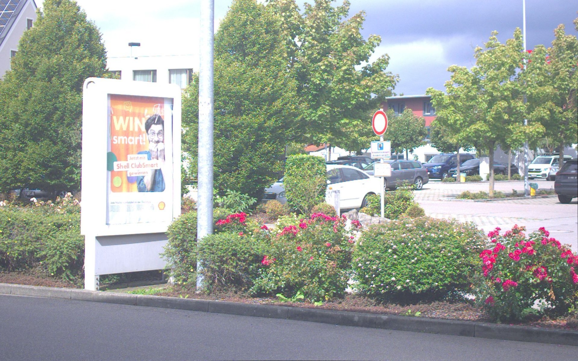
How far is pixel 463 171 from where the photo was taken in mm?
63947

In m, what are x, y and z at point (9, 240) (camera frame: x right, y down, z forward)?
(-3.70, 0.85, 13.74)

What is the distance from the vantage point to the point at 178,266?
13.8 m

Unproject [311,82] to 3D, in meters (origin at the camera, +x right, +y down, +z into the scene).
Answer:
(0.71, -2.69, 29.51)

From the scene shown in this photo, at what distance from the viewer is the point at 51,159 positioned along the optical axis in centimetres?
3196

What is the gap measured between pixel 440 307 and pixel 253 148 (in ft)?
54.0

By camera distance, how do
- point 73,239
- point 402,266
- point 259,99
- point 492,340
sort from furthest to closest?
point 259,99 > point 73,239 > point 402,266 > point 492,340

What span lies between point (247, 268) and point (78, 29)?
2350cm

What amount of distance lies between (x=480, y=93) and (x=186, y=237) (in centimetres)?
2669

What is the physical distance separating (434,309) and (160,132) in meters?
5.01

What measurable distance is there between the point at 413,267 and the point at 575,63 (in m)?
33.8

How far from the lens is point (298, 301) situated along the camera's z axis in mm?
11308

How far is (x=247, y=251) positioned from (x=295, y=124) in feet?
52.4

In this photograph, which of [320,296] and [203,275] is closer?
[320,296]

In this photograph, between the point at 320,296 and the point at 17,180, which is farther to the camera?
the point at 17,180

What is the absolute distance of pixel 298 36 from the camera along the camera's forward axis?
1210 inches

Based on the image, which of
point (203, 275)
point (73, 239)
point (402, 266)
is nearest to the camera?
point (402, 266)

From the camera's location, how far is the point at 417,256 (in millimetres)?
10180

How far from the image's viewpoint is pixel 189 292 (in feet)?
41.9

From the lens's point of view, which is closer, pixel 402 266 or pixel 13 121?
pixel 402 266

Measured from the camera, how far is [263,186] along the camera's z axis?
26845mm

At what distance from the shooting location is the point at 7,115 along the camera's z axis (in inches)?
1319

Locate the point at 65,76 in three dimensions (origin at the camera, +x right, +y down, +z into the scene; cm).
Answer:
(-696, -313, 3242)
